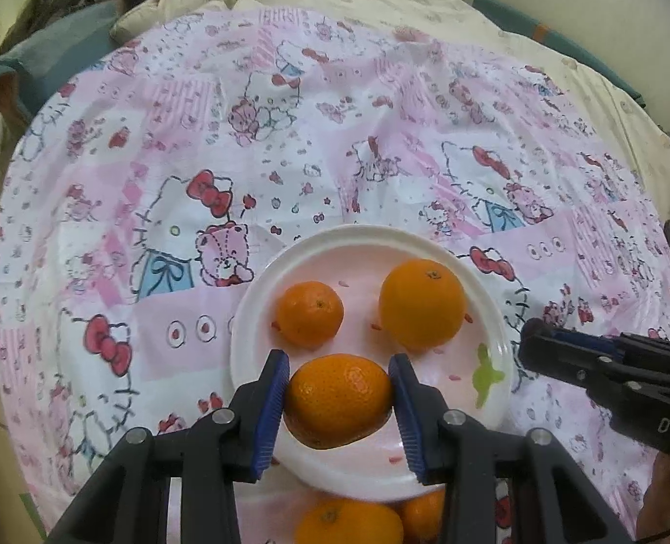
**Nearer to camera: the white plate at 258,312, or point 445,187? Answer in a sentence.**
The white plate at 258,312 is in front.

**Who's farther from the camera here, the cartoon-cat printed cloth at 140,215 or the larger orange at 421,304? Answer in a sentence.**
The cartoon-cat printed cloth is farther.

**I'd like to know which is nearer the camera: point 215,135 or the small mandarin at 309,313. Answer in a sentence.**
The nearer one is the small mandarin at 309,313.

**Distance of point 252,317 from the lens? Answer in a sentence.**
I'd estimate 191 millimetres.

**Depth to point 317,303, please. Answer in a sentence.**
It's roughly 186 millimetres from the lens.

